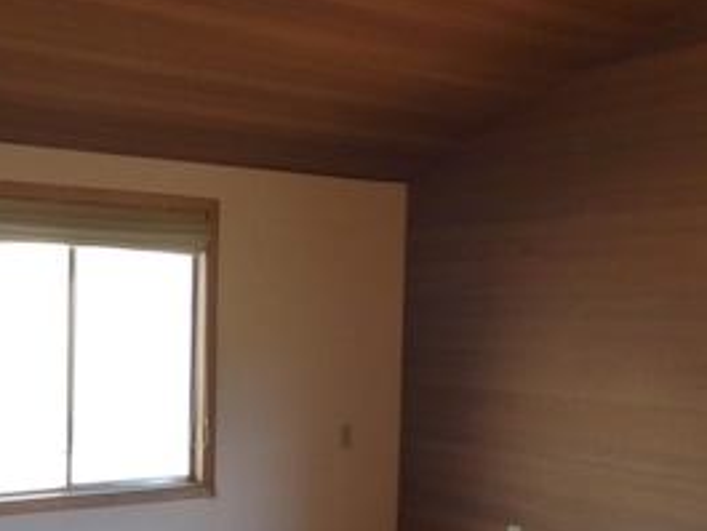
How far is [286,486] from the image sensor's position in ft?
15.6

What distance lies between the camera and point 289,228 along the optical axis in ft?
15.7

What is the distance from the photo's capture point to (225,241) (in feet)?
15.0

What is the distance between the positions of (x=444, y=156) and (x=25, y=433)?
230 cm

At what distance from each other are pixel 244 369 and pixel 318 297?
0.53m

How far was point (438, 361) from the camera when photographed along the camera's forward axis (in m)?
4.99

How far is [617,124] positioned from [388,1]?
123 cm

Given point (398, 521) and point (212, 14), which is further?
point (398, 521)

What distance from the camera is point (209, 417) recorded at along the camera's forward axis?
4488 mm

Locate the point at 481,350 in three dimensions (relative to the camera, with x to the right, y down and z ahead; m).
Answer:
(0.57, 0.40, 4.77)

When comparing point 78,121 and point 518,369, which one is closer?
point 78,121

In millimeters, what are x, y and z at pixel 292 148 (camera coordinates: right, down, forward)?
(-274, -501, 4541)

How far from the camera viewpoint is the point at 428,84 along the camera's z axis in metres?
4.22

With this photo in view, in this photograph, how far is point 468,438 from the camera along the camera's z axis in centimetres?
482

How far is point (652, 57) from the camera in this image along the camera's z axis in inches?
164

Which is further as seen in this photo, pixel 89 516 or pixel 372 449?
pixel 372 449

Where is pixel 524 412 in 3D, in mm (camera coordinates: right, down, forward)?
(737, 647, 4566)

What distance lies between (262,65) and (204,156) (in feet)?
2.50

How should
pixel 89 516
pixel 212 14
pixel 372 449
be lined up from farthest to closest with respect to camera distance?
pixel 372 449 → pixel 89 516 → pixel 212 14

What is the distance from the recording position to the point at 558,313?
4.45 metres

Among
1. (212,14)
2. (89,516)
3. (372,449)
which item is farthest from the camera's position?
(372,449)

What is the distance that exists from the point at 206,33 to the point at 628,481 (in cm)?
235

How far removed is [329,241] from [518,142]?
3.17 ft
